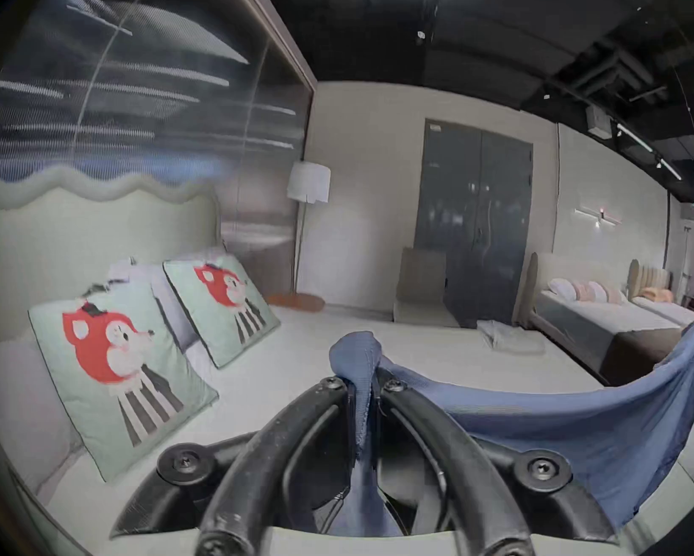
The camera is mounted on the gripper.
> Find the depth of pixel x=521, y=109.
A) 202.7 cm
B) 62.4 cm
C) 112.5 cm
A
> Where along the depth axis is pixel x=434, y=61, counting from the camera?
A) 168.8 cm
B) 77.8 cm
A
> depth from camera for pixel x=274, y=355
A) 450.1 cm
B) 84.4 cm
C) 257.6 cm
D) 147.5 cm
B
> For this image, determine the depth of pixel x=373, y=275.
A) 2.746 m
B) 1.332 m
A
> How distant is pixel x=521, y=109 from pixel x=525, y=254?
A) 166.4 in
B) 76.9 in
B
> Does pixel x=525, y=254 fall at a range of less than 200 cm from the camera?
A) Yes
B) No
B
